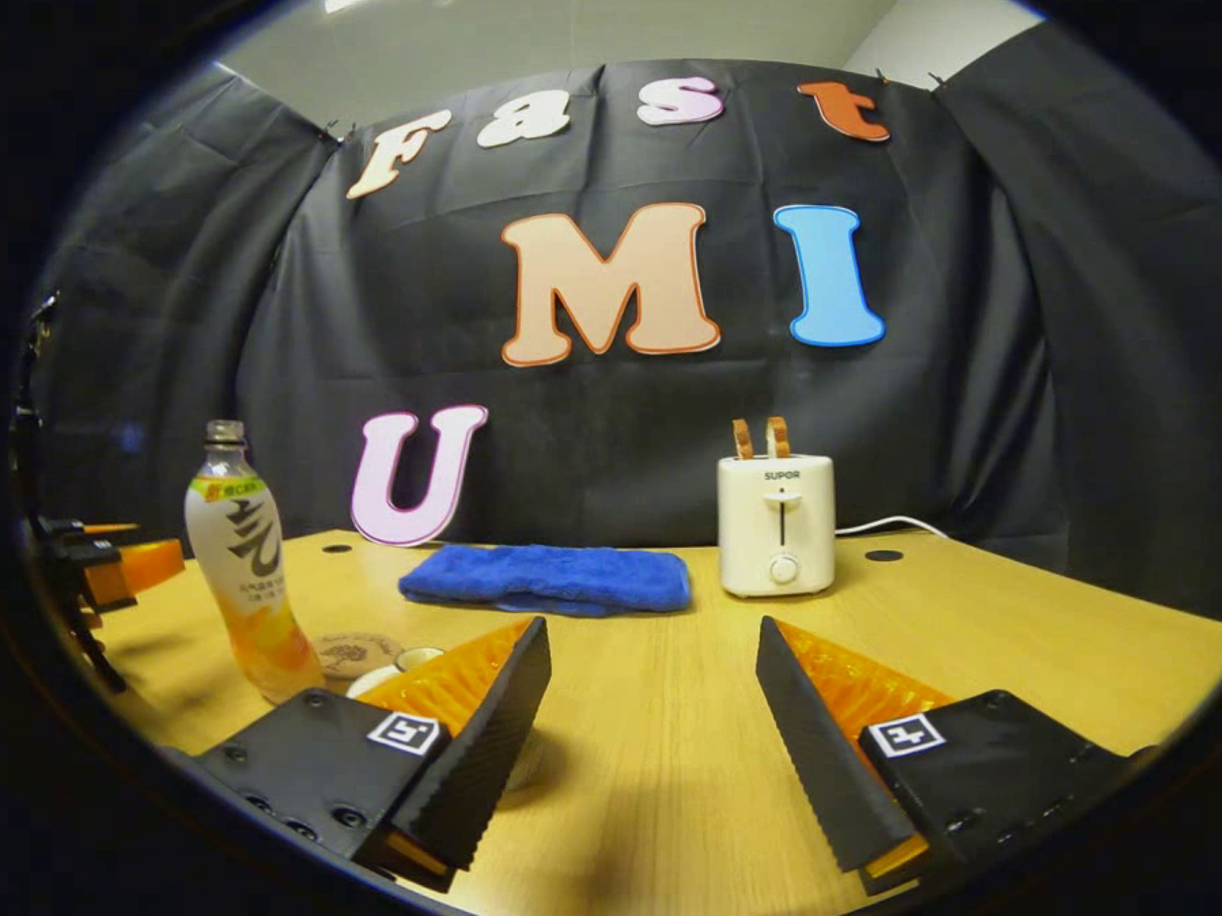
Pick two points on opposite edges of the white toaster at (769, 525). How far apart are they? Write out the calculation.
True span ≈ 13.2 cm
Edges: (719, 527), (834, 524)
Span in pixels = √((834 − 719)² + (527 − 524)²) = 115 px
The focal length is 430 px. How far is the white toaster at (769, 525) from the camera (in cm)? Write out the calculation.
Distance = focal length × true span ÷ span in pixels = 430 × 13.2 ÷ 115 = 49.4 cm
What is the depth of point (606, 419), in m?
0.757
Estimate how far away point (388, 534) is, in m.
0.680
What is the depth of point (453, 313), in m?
0.769
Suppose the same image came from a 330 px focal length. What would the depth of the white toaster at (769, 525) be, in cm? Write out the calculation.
Distance = focal length × true span ÷ span in pixels = 330 × 13.2 ÷ 115 = 37.9 cm
